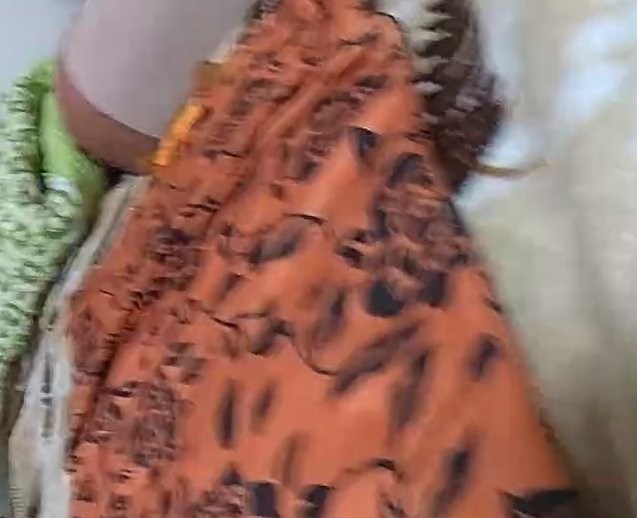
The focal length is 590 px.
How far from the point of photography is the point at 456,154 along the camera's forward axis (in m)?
0.198

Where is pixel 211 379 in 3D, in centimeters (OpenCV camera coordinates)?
(-5.3, 5.5, 27.7)

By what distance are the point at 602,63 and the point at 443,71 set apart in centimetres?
10.6

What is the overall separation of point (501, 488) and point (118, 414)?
1.162 feet

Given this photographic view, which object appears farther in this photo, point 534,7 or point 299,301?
point 299,301

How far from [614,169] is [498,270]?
1.82 inches

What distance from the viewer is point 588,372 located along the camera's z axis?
0.385 ft

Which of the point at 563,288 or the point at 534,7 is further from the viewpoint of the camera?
the point at 534,7

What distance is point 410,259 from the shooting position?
0.622ft

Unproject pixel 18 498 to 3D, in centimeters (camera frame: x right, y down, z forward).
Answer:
(-49.6, 32.3, 78.1)

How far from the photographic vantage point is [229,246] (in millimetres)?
332

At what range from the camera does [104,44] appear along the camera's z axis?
2.233 feet

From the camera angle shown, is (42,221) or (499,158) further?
(42,221)

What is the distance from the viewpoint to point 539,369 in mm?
130

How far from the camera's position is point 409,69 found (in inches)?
10.04

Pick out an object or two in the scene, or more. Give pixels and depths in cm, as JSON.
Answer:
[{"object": "small yellow-orange tag", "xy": [176, 134], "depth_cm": 56.7}, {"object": "green cloth", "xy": [17, 248], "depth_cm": 74.9}]

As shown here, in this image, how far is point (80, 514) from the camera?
1.449 ft

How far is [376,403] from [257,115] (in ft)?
0.877
